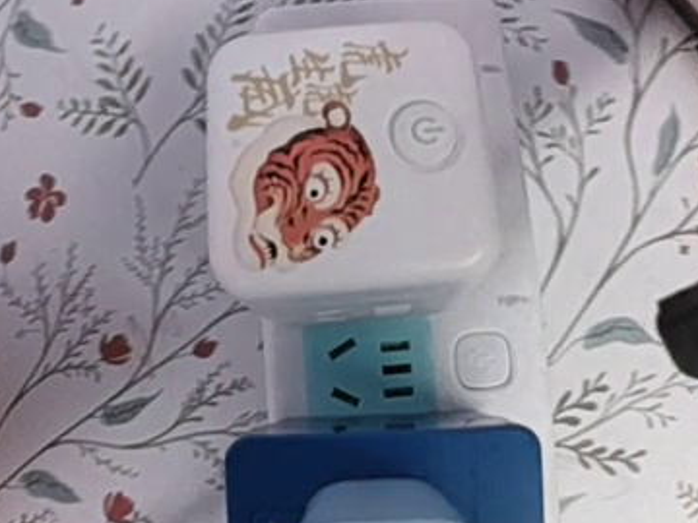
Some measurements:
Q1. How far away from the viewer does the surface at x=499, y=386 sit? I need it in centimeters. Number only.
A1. 14.7

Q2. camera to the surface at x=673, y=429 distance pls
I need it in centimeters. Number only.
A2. 19.9

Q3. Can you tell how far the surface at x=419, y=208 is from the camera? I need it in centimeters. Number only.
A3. 12.5

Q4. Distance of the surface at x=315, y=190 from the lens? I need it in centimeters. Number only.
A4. 12.5

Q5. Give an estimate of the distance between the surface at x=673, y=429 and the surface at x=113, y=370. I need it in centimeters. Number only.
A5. 18.8

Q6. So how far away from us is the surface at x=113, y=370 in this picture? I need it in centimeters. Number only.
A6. 20.8

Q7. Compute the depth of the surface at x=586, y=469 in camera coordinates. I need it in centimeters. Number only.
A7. 19.8

